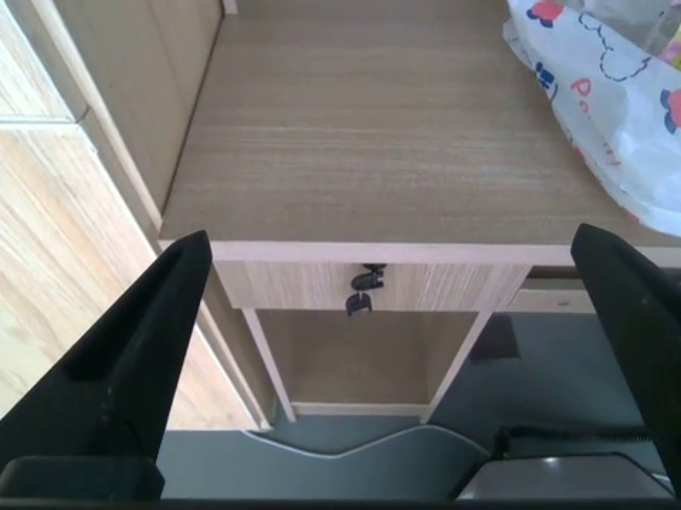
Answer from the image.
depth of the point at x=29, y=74 about 9.4 in
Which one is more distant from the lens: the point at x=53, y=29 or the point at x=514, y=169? the point at x=514, y=169
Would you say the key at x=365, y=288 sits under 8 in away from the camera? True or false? false
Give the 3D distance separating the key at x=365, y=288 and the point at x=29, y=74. about 10.5 in
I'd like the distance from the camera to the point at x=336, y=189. about 14.9 in
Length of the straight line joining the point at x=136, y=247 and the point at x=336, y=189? about 6.4 in
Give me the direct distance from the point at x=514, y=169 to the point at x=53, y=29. about 13.3 in
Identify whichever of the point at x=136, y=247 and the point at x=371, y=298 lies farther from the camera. the point at x=371, y=298
